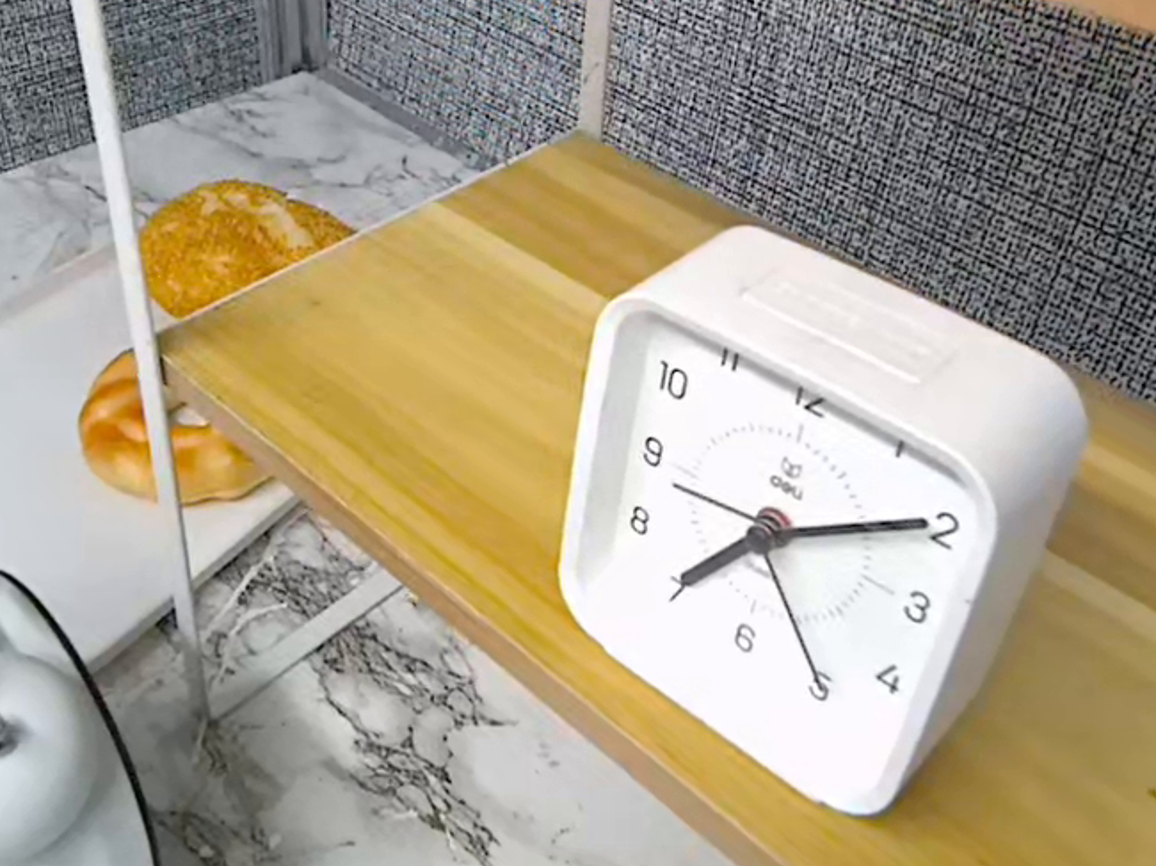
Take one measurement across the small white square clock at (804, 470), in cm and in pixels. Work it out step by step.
Physical span ≈ 9.7 cm
Edges: (692, 713), (891, 284)
Span in pixels = √((891 - 692)² + (713 - 284)²) = 473 px
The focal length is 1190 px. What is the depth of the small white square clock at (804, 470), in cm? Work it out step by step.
Depth = focal length × physical span / span in pixels = 1190 × 9.7 / 473 = 24.4 cm
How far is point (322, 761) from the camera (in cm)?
45.3
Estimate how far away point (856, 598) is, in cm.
23.6
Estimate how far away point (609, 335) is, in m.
0.24
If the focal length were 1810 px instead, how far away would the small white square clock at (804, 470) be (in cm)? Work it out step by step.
Depth = focal length × physical span / span in pixels = 1810 × 9.7 / 473 = 37.1 cm
